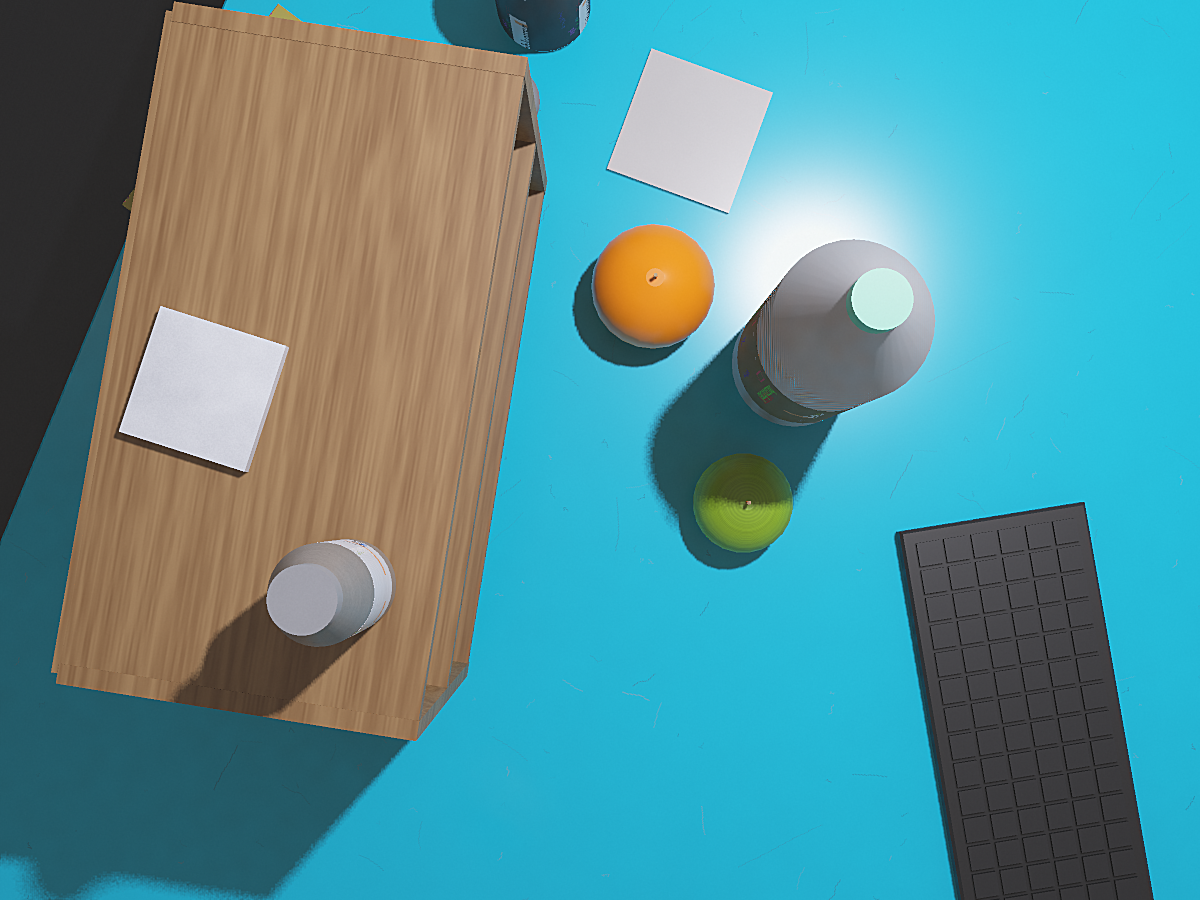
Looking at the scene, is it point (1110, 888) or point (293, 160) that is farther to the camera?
point (1110, 888)

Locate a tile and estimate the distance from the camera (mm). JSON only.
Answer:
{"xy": [204, 389], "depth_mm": 714}

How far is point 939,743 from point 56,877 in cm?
61.5

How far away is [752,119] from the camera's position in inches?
39.46

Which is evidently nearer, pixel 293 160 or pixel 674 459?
pixel 293 160

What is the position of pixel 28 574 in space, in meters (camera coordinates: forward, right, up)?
(0.993, -0.398, -0.087)

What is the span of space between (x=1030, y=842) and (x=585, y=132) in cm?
57.8

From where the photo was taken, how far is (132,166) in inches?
66.92

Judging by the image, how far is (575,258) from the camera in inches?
39.45

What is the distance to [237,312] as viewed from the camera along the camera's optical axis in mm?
724

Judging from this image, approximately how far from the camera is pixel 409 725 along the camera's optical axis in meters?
0.715

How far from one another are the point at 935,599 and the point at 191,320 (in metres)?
0.534

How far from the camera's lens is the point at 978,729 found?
3.198ft

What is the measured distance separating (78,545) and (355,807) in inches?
13.65

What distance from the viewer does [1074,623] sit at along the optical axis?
975 mm

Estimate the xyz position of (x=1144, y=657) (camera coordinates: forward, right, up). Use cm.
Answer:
(99.1, 37.9, -14.4)

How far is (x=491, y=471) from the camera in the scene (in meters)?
0.986
